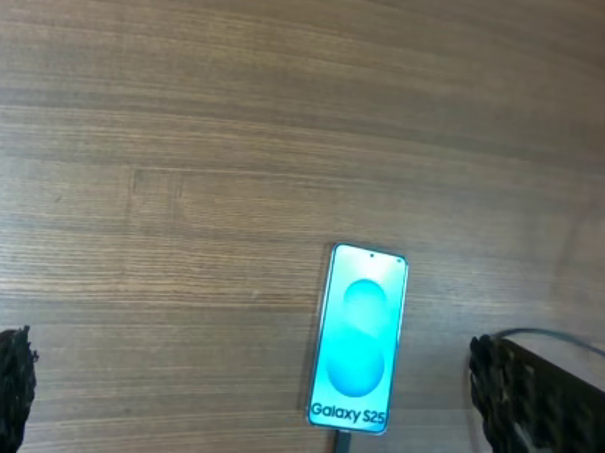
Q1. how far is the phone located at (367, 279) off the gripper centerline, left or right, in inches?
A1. Right 3.5in

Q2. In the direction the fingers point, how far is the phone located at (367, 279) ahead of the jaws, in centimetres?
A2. 25.6cm

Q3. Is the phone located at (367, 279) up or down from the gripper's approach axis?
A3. Down

